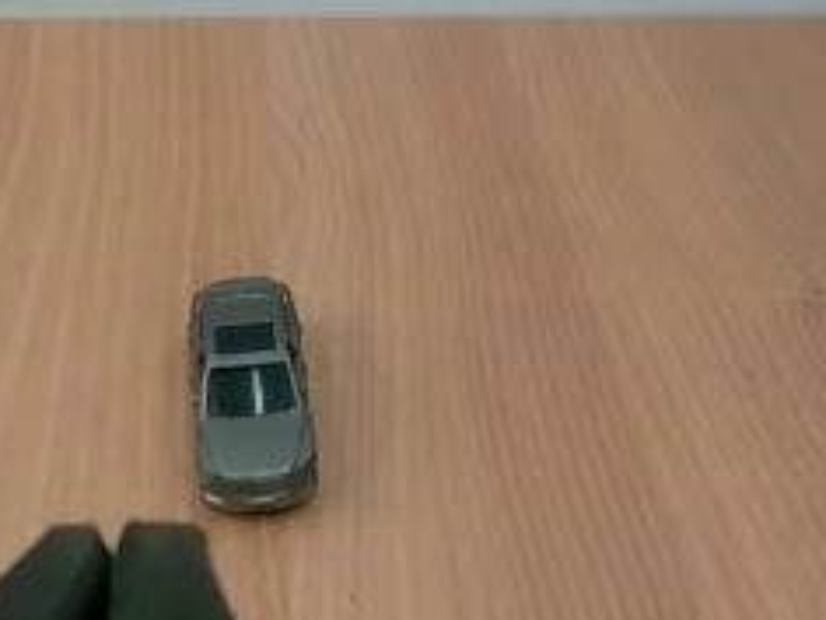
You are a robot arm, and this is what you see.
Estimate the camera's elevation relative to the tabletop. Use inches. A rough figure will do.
9 inches
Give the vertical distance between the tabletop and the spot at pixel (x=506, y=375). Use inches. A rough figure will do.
0 inches
